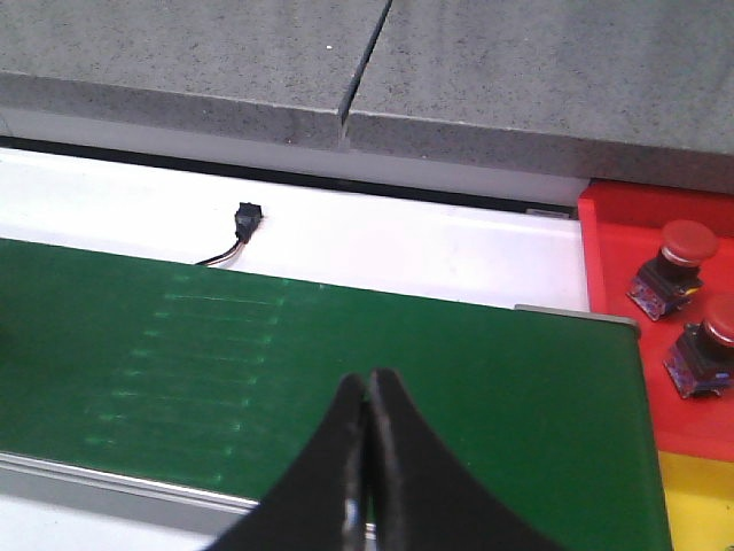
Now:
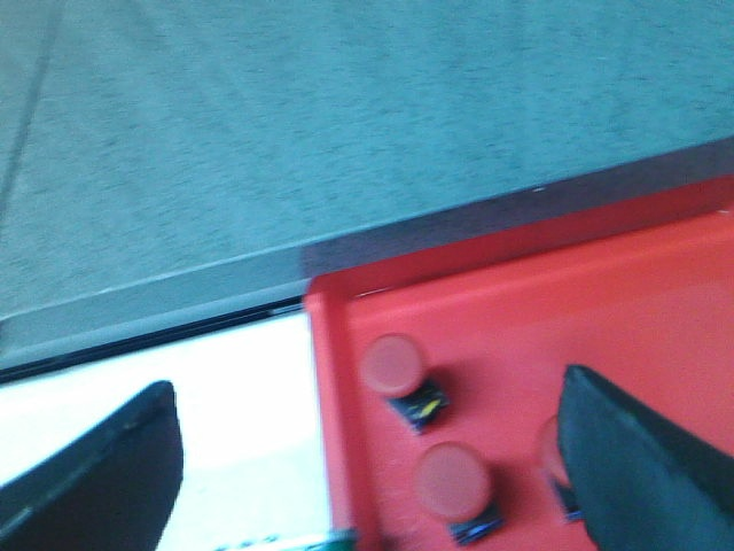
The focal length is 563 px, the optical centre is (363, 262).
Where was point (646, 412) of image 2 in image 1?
on the gripper
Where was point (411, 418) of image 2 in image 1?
[678, 292]
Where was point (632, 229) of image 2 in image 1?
out of view
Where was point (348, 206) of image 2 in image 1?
[667, 130]
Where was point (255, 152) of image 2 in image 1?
[583, 78]
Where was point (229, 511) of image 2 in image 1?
hidden
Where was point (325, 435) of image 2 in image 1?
[596, 285]
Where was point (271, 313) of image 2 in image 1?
[527, 212]
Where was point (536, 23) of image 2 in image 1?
out of view
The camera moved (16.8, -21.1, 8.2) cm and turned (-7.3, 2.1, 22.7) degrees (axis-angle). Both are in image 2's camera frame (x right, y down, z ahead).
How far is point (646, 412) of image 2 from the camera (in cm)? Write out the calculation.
In image 1: it moves with the camera, so can't triangulate
Depth ≈ 9.1 cm
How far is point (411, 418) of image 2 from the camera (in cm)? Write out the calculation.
In image 1: (678, 292)
Lens distortion: small
Corrected for the turn = (678, 292) rotated by (7.3, -2.1, -22.7) degrees = (630, 103)
Disparity in y = 103 - 418 = -315 px
Pixels from centre = 103 - 262 = -159 px
Depth = (focal length · move down - pixels from centre · move ahead) / disparity = (563 · (-21.1) - (-159) · 8.2) / (-315) = (-11879.3 - (-1303.8)) / (-315) = -10575.5 / (-315) = 33.6 cm
